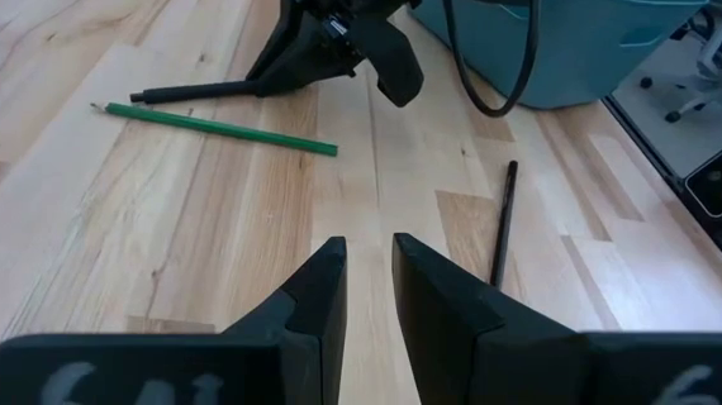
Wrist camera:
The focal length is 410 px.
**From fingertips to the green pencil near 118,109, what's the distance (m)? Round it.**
Roughly 0.24 metres

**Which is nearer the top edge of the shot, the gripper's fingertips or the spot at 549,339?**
The gripper's fingertips

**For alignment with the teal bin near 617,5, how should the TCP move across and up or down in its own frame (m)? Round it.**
Right: 0.21 metres, up: 0.08 metres

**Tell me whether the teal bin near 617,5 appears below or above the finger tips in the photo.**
Above

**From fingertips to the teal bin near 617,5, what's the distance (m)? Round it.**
Roughly 0.34 metres

